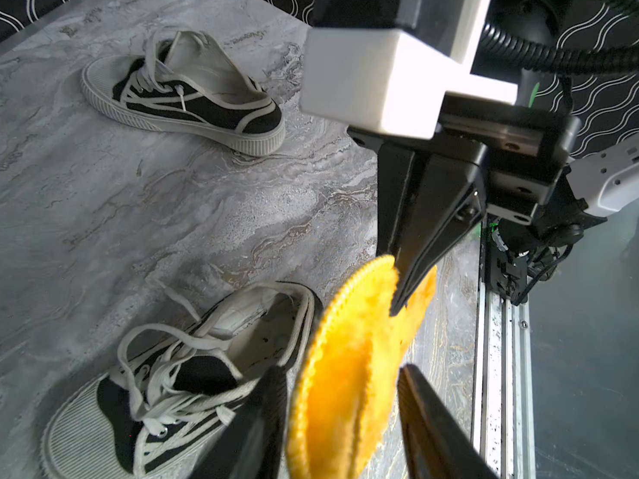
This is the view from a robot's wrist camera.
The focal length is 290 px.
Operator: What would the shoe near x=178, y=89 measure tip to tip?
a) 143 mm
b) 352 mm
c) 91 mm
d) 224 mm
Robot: d
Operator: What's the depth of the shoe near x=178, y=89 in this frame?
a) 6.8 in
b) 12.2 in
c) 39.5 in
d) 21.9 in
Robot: b
